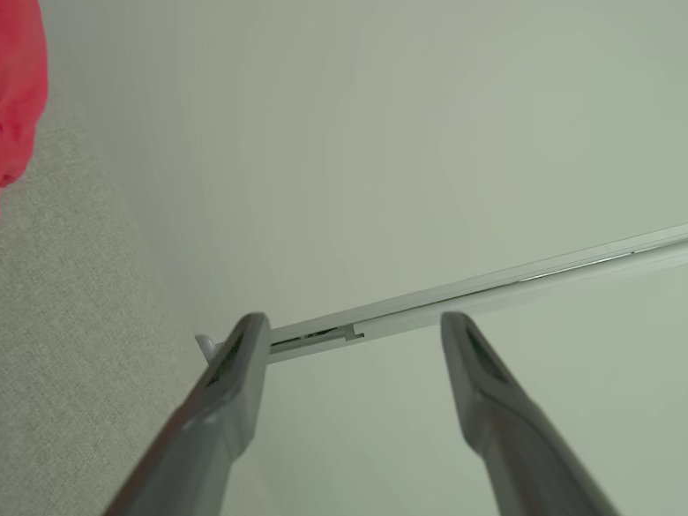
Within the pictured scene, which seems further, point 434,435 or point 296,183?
point 434,435

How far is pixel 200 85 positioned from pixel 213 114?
0.041 meters

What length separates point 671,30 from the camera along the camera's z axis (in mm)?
614

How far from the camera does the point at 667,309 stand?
78.1 cm

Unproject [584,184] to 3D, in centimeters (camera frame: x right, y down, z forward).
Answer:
(39.3, -12.0, 69.3)

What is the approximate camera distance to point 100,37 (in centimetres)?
60.4

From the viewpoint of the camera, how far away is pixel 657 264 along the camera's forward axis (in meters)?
0.729

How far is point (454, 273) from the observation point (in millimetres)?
739

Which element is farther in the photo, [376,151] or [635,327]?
[635,327]

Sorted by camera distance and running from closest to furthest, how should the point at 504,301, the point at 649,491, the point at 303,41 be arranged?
the point at 303,41, the point at 504,301, the point at 649,491

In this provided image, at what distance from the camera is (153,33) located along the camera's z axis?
1.982 ft

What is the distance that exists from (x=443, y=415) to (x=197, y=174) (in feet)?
2.052

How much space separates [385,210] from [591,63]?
0.369 meters

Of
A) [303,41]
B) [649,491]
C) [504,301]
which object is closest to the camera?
[303,41]

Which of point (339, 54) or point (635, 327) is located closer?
point (339, 54)

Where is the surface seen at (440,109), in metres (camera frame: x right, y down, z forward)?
(0.144, -0.217, 0.649)

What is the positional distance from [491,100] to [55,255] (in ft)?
1.959

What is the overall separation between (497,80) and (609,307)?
0.464 meters

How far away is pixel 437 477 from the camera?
88.1 centimetres

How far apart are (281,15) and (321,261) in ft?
1.159

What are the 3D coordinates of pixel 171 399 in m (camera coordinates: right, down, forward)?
(-0.131, 0.108, 0.326)

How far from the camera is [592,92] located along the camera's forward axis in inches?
25.35

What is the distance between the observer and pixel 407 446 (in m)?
0.852
